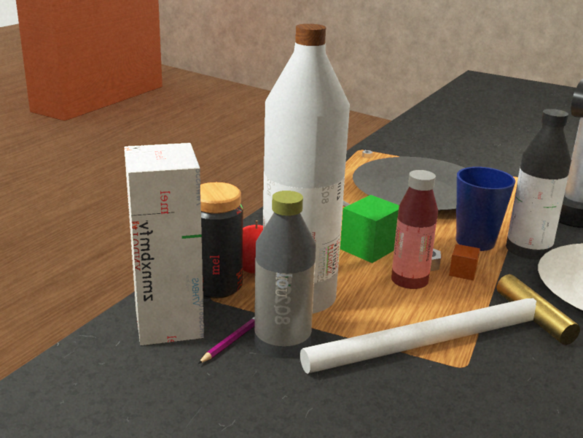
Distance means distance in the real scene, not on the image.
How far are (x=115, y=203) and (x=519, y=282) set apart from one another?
227.2 cm

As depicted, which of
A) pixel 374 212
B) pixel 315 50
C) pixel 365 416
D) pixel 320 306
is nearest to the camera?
pixel 365 416

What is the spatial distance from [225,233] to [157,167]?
5.79 inches

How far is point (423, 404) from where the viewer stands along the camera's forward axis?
0.694 meters

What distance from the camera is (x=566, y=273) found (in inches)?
35.99

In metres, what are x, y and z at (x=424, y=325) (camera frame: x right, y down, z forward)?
(0.140, 0.112, 0.768)

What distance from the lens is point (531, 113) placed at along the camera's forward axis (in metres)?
1.537

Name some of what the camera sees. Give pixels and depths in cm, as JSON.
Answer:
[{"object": "bottle", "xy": [310, 150], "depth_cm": 73.7}, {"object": "pencil", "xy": [228, 341], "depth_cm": 76.1}, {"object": "block", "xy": [369, 228], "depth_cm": 92.0}]

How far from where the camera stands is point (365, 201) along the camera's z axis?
961 mm

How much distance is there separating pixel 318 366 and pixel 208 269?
0.602 ft

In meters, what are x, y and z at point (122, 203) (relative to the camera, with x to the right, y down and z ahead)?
(-0.674, -0.062, 2.905)

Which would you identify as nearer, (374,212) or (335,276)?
(335,276)

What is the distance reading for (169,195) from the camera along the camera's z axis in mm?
695

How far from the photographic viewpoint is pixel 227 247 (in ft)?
2.676

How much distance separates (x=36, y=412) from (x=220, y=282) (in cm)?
24.8

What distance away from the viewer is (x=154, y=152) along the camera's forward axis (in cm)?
72.2

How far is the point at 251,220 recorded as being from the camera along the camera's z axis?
1036 millimetres

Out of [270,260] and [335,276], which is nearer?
[270,260]
